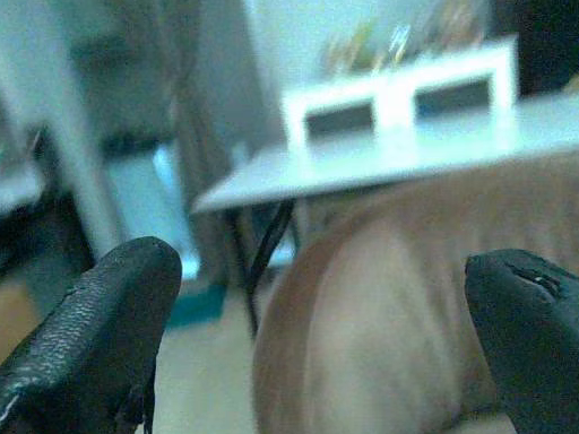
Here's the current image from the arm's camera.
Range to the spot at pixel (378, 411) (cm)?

60.5 centimeters or so.

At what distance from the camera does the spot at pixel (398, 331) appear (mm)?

It's 649 millimeters away.

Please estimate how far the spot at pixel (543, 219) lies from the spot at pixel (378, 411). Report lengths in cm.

Approximately 37.0 centimeters.

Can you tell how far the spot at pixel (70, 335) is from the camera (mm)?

63 millimeters from the camera.

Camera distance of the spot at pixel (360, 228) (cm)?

The depth is 71.6 centimeters.

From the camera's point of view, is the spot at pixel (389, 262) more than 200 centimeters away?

No.

